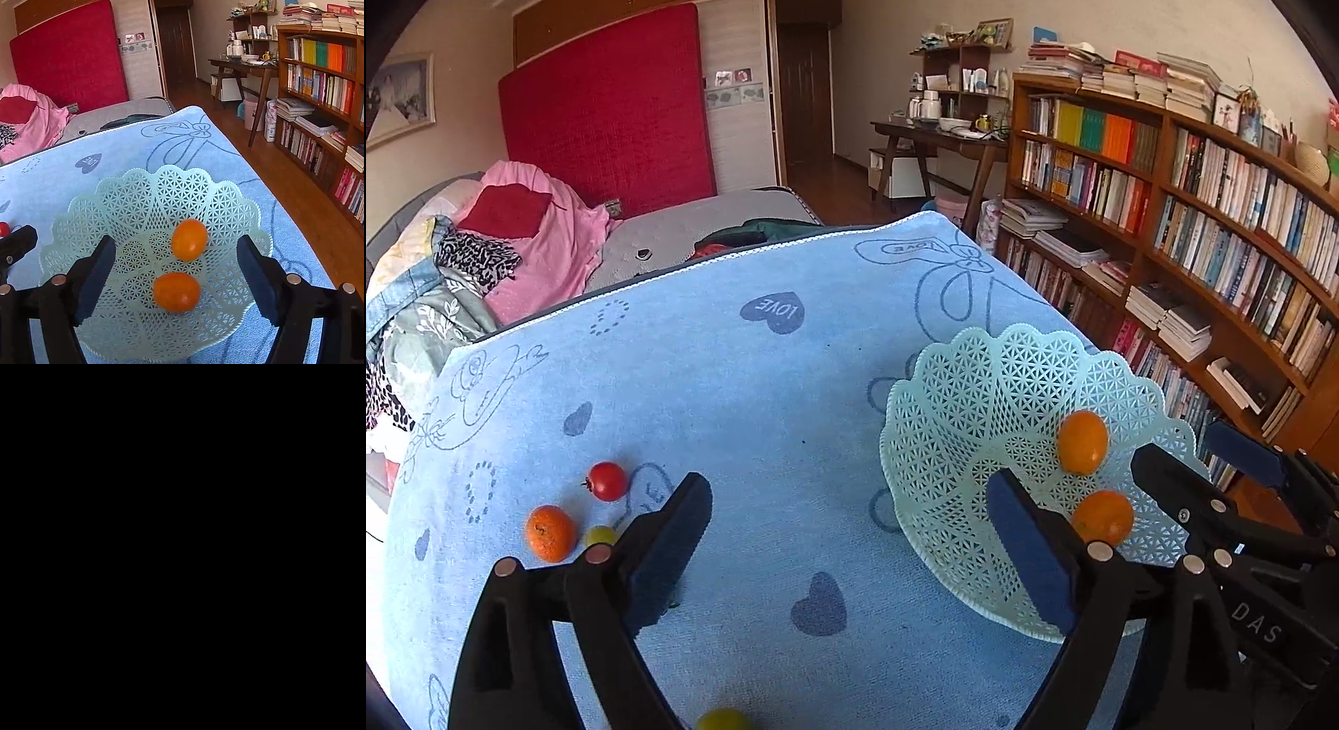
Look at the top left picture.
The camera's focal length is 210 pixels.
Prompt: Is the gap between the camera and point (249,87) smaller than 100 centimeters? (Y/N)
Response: N

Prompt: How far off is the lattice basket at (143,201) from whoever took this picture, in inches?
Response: around 10.2 inches

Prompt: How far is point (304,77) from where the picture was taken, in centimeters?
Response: around 122.6 centimeters

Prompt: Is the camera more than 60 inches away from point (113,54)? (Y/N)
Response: Y

